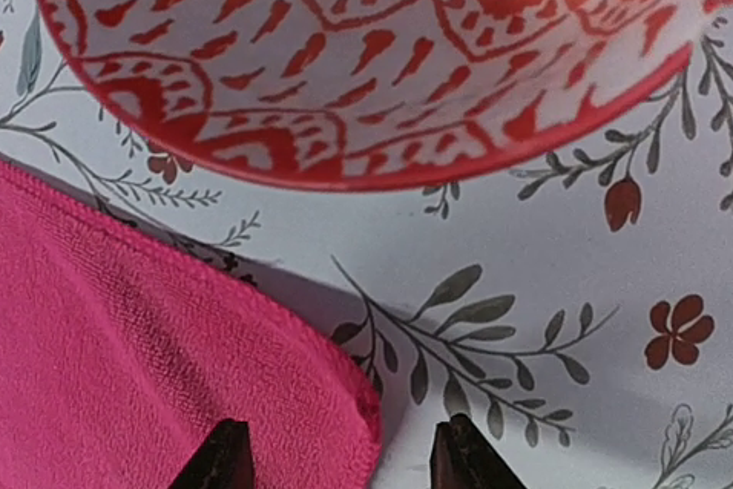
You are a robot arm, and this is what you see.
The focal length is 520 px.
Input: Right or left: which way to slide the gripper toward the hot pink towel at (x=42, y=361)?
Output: left
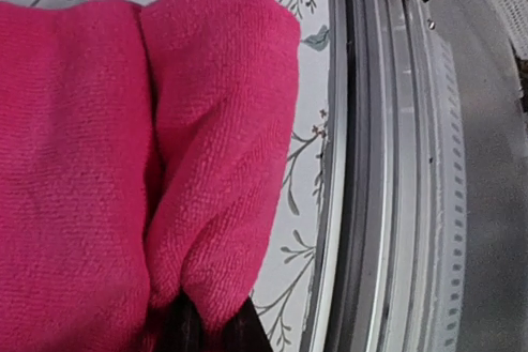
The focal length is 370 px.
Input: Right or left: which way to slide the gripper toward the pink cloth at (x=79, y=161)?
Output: left
